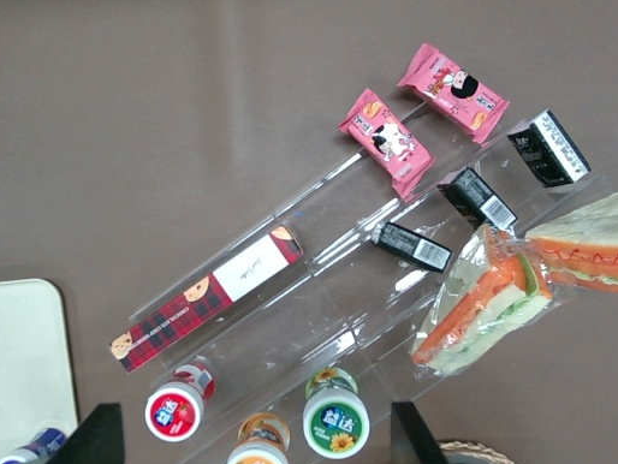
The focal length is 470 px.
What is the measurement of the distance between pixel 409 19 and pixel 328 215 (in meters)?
0.27

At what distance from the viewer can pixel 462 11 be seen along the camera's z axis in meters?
0.60

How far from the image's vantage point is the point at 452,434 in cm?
61.2

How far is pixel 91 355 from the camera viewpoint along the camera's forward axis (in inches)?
23.98

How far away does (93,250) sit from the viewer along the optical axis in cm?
60.7

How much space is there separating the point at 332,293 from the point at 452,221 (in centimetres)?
17.8

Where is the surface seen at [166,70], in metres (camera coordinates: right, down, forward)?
(-0.186, -0.211, 0.603)

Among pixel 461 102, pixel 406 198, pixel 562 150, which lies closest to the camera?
pixel 562 150

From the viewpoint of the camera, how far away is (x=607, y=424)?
2.006ft

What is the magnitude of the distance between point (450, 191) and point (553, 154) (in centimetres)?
10.4

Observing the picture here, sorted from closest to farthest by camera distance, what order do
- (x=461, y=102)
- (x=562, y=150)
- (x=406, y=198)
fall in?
(x=562, y=150)
(x=461, y=102)
(x=406, y=198)

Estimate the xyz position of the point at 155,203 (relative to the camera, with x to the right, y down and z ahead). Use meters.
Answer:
(-0.203, -0.037, 0.607)

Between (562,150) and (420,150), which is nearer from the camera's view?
(562,150)

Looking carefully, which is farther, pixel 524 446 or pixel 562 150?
pixel 524 446

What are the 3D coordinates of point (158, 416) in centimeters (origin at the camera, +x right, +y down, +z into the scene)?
(-14.5, 17.7, 43.0)

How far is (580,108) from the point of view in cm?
60.4

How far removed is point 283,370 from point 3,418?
0.39 m

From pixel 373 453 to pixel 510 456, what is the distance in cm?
18.2

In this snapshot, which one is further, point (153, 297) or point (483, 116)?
point (153, 297)

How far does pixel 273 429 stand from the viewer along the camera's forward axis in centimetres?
43.0

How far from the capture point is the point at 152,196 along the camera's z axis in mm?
606

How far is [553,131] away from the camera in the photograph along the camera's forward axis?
0.47m

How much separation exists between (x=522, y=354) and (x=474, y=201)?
26.6cm
